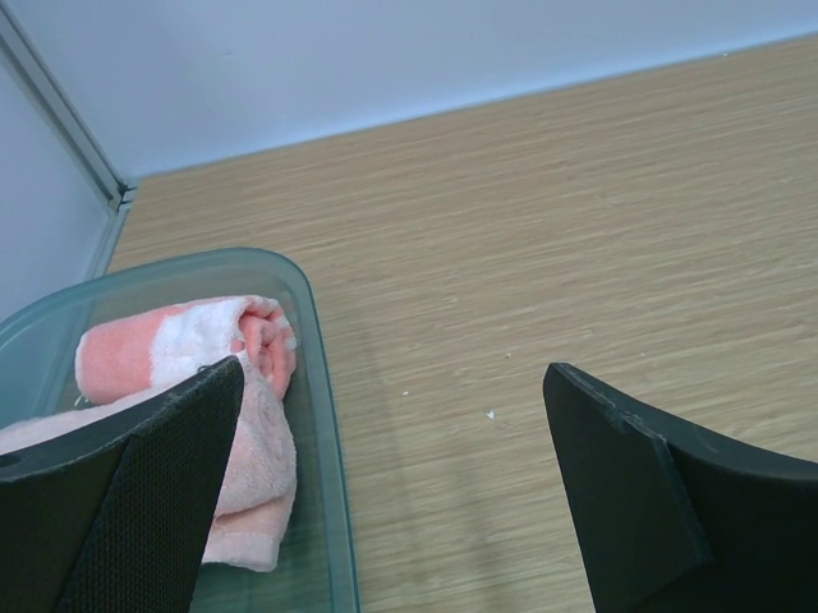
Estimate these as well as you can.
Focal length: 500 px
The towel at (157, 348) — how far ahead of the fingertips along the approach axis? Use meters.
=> 0.121 meters
